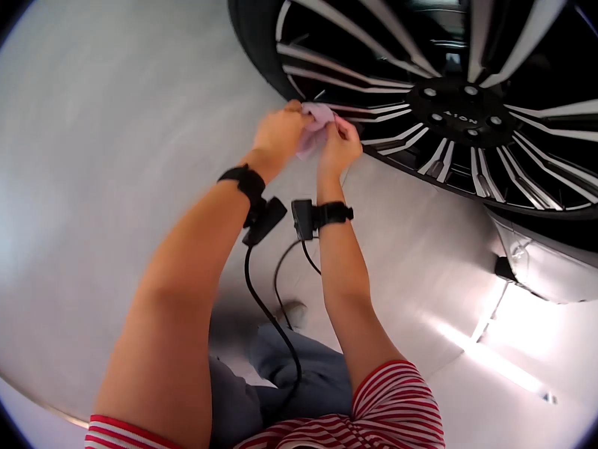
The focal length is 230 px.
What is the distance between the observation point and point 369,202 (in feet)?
2.03

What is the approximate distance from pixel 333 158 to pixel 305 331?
1.499ft

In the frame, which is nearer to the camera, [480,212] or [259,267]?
[259,267]

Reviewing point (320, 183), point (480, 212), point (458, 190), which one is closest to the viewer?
point (320, 183)

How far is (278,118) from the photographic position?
0.30 m

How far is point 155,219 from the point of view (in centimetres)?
36.6

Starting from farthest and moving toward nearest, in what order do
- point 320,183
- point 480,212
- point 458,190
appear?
point 480,212
point 458,190
point 320,183

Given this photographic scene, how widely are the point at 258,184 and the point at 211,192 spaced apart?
0.205ft

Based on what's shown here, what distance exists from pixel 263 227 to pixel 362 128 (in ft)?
1.03

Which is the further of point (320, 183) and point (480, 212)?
point (480, 212)

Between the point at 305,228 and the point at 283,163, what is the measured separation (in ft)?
0.38

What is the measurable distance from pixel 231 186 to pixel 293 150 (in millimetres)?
120

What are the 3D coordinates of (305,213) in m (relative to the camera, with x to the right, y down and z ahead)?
(0.011, -0.018, 0.378)

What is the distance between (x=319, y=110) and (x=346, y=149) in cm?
8.3

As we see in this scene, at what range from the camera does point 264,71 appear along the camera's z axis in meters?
0.31

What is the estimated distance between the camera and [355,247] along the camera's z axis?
36.8 centimetres

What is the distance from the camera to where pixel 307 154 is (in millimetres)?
464

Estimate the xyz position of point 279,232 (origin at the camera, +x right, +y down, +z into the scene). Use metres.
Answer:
(-0.044, 0.018, 0.534)

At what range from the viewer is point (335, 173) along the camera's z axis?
0.38 m

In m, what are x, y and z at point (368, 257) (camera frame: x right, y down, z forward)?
(0.224, 0.107, 0.712)

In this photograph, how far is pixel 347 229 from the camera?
36.3 centimetres

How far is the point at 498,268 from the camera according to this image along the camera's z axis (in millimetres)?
2309
